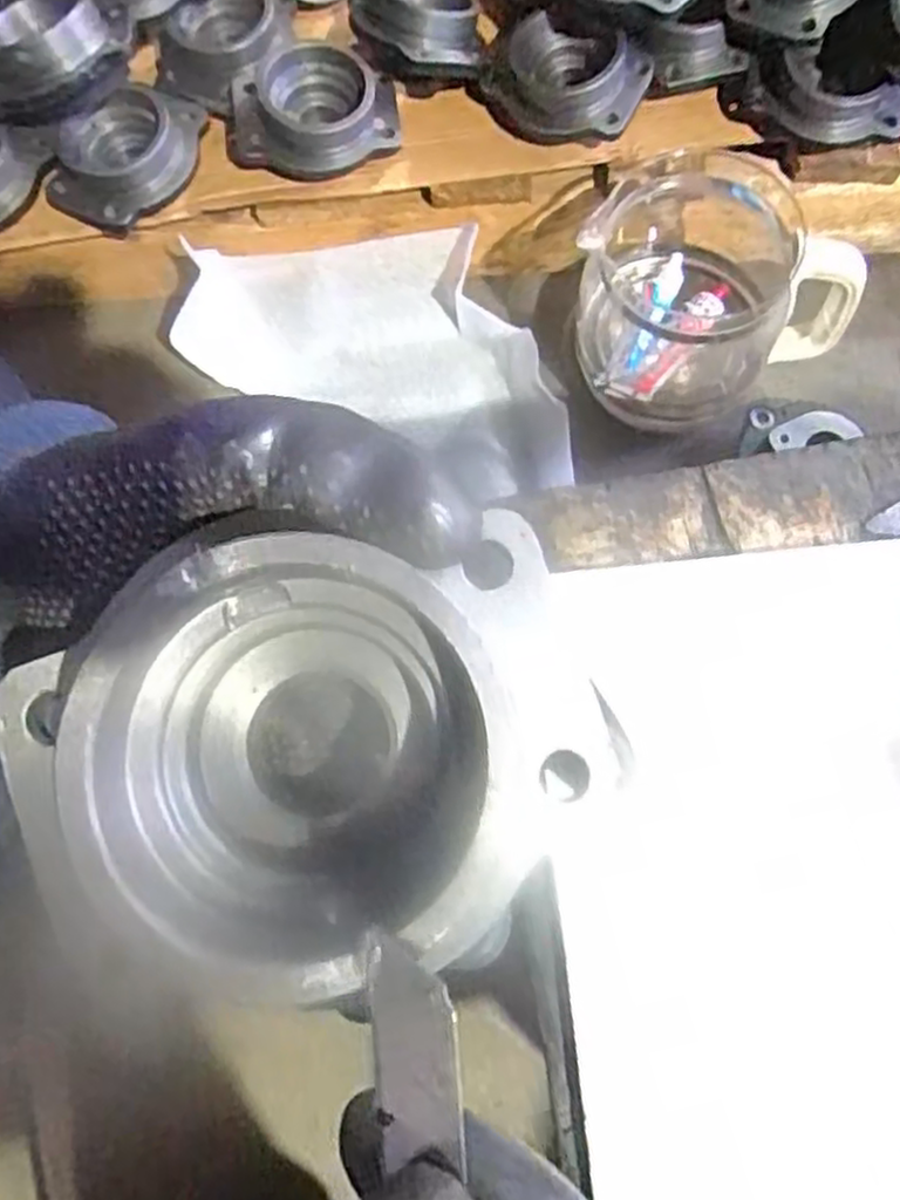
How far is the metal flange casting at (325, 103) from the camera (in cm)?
65.6
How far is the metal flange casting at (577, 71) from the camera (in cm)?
64.8
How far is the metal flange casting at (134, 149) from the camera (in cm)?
64.7
